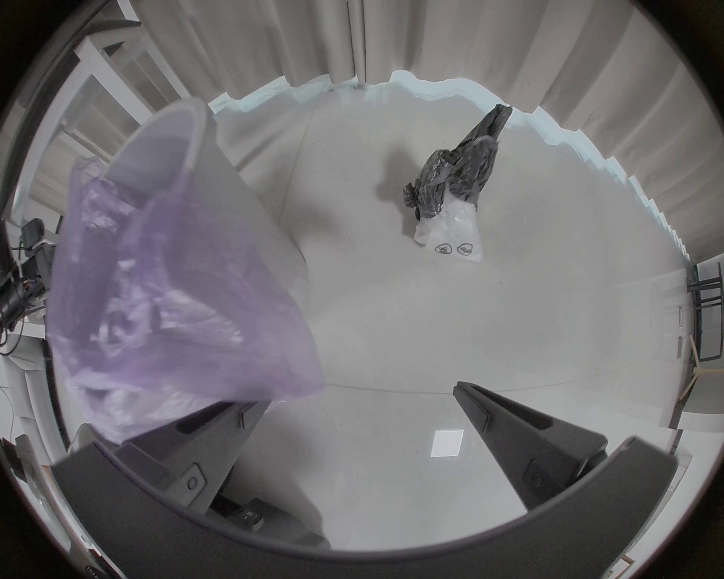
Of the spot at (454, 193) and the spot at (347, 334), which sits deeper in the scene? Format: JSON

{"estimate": "spot at (347, 334)"}

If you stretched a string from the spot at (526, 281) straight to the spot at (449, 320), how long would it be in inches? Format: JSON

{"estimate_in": 6.4}

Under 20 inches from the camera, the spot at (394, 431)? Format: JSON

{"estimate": true}

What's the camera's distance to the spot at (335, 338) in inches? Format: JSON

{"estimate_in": 10.9}

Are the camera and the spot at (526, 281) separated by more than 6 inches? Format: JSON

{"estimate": true}

